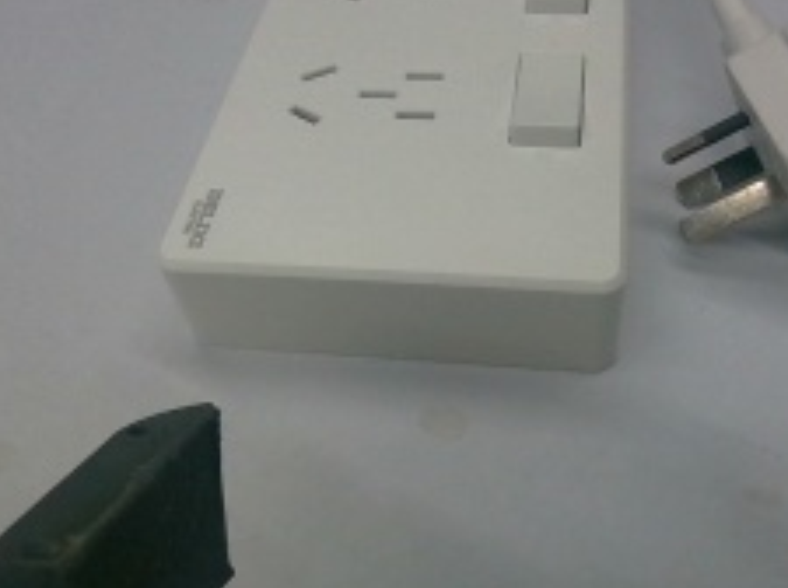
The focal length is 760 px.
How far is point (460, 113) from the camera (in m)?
0.155
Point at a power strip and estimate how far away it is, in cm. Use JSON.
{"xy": [408, 173], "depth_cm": 14.8}
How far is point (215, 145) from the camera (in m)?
0.157
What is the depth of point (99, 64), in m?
0.216
